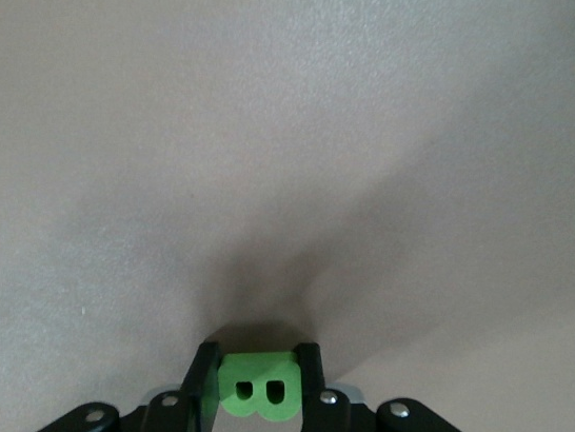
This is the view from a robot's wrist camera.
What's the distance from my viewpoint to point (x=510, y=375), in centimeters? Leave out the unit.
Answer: 16
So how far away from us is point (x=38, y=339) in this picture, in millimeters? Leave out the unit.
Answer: 155
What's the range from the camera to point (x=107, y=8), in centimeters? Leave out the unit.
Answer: 14
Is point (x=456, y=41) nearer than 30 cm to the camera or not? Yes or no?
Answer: yes
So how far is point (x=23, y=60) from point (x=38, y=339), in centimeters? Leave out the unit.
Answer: 10
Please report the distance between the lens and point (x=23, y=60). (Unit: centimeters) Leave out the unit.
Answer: 14
